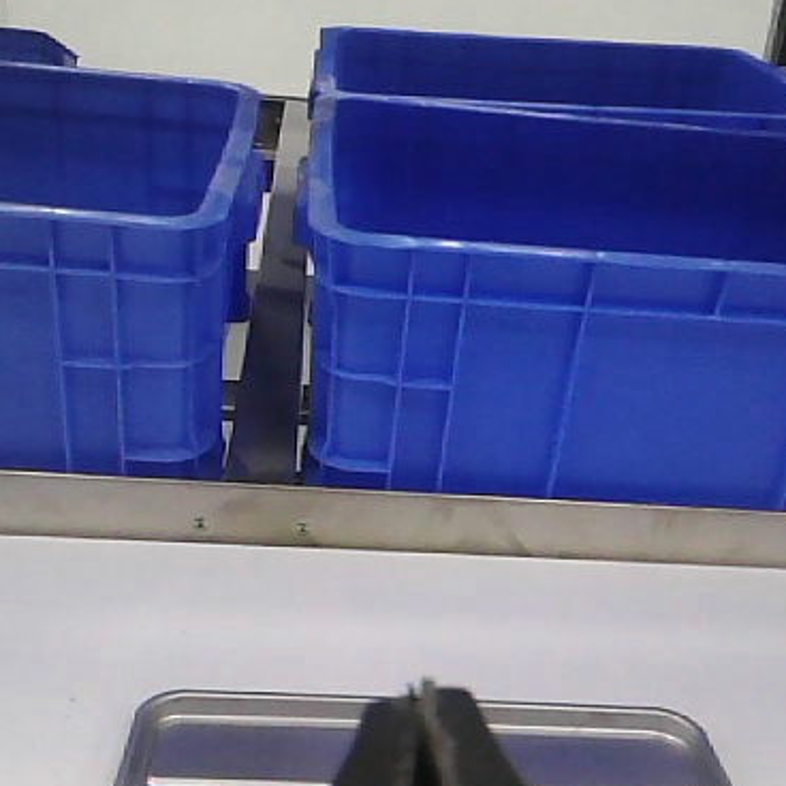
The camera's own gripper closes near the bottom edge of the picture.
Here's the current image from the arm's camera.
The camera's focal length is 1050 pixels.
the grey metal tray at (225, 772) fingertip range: 12.3 inches
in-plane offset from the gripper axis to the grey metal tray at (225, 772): 2.9 inches to the left; 7.0 inches down
